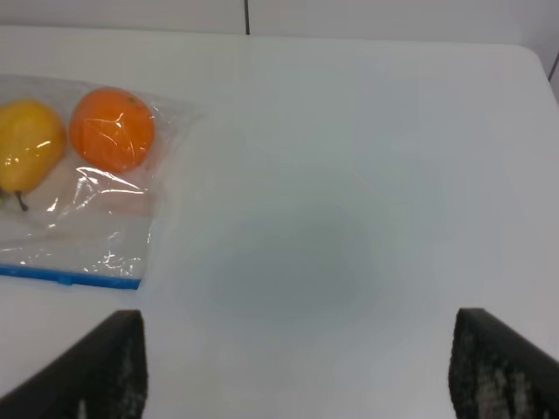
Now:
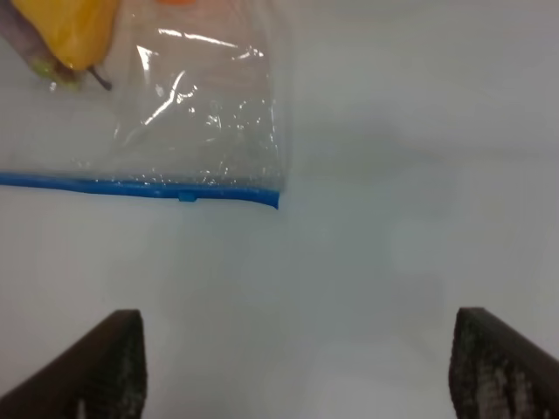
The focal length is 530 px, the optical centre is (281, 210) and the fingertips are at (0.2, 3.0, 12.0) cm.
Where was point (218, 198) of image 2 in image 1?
[89, 283]
